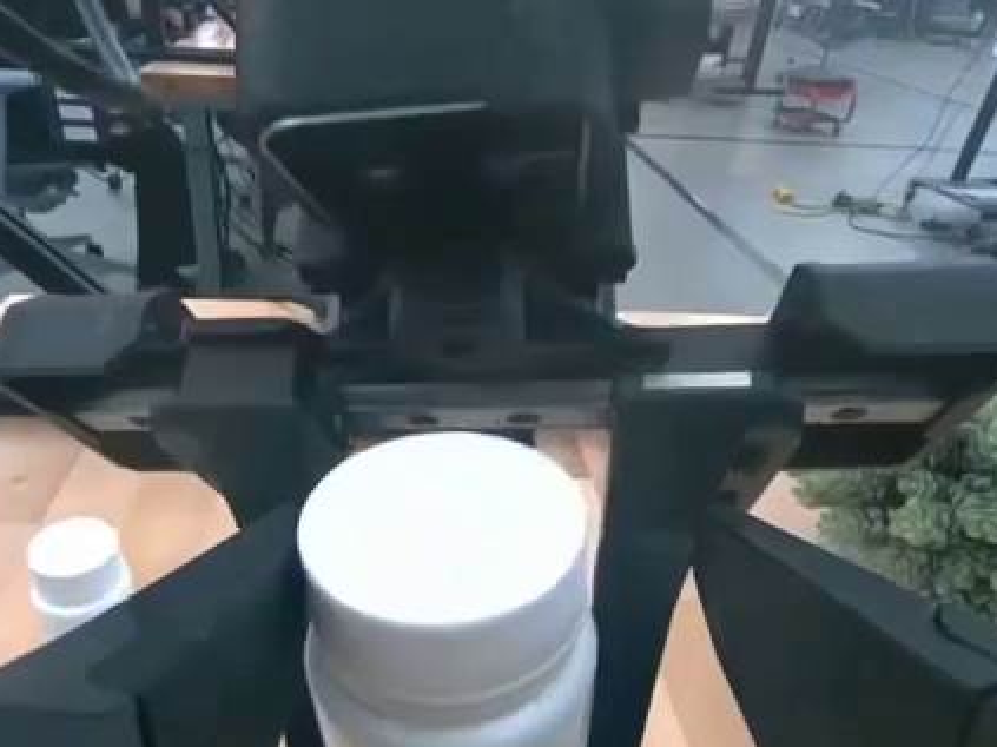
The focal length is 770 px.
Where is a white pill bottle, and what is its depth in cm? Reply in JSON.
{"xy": [446, 521], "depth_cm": 9.3}
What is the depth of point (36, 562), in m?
0.310
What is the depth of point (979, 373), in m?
0.122
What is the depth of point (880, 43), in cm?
438.5
